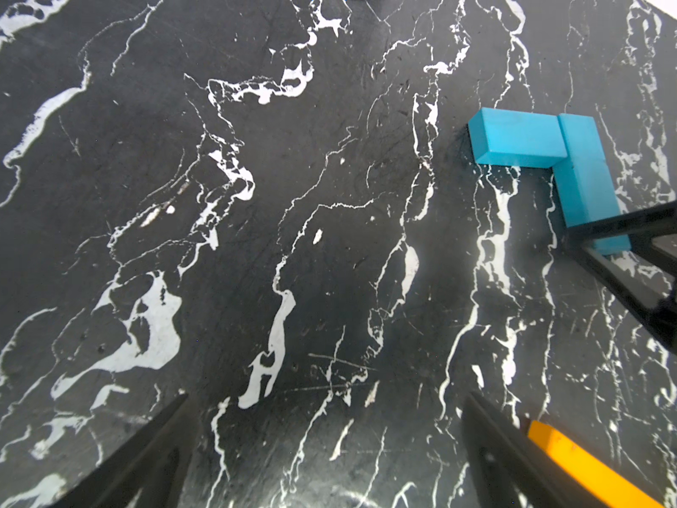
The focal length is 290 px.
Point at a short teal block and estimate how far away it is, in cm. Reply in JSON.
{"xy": [515, 138], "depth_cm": 18.0}
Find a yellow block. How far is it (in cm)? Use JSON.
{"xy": [563, 447], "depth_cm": 13.7}
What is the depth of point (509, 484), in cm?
8.1
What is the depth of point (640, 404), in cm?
16.8
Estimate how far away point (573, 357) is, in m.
0.167
